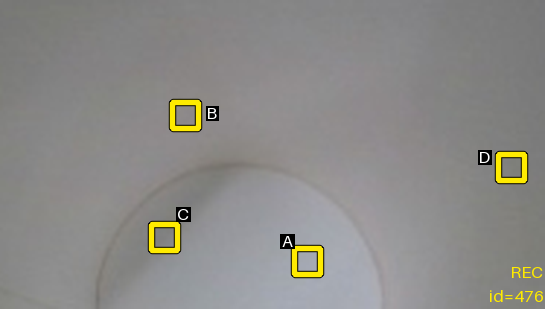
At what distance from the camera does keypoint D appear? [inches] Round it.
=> It's roughly 3 inches from the lens.
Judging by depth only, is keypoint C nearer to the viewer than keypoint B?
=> No
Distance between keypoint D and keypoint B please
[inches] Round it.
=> The distance is about 2 inches.
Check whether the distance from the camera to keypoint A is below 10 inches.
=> Yes
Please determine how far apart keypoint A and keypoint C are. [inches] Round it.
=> That's roughly 1 inch.
